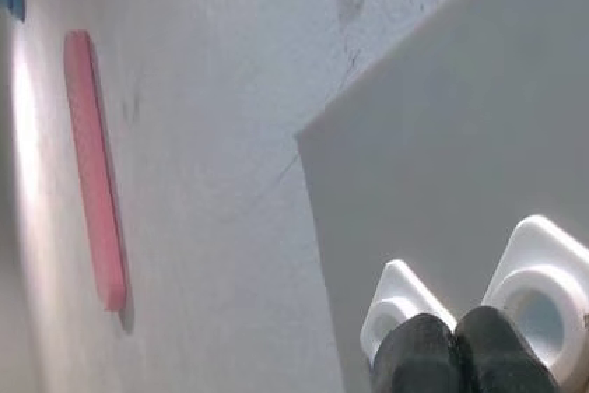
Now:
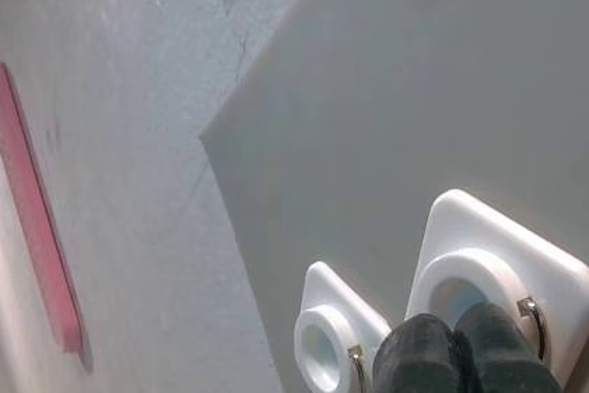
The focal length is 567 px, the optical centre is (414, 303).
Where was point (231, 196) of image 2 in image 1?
[316, 190]
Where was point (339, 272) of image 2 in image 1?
[416, 271]
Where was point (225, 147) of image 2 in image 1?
[318, 146]
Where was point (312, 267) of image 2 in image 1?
[390, 264]
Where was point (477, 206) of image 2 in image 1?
[556, 232]
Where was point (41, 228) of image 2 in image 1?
[101, 191]
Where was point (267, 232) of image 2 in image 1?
[348, 227]
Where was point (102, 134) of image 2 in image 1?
[186, 115]
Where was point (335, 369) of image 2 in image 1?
hidden
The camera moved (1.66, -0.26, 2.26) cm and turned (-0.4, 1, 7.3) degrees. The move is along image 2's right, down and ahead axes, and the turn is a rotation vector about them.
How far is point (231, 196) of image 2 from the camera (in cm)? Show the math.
Same point in image 1: (316, 190)
Lens distortion: small
Corrected for the turn = (316, 190) rotated by (0.4, -1, -7.3) degrees = (292, 200)
Parallax in x = 292 − 231 = 61 px
Pixels from centre = 292 − 414 = -122 px
Depth = (focal length × move right − pixels from centre × move ahead) / parallax = (567 × 1.66 − (-122) × 2.26) / 61 = (941.22 − (-275.72)) / 61 = 1216.94 / 61 = 19.9 cm
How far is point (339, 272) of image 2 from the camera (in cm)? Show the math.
Same point in image 1: (416, 271)
Lens distortion: small
Corrected for the turn = (416, 271) rotated by (0.4, -1, -7.3) degrees = (402, 268)
Parallax in x = 402 − 339 = 63 px
Pixels from centre = 402 − 414 = -12 px
Depth = (focal length × move right − pixels from centre × move ahead) / parallax = (567 × 1.66 − (-12) × 2.26) / 63 = (941.22 − (-27.12)) / 63 = 968.34 / 63 = 15.4 cm
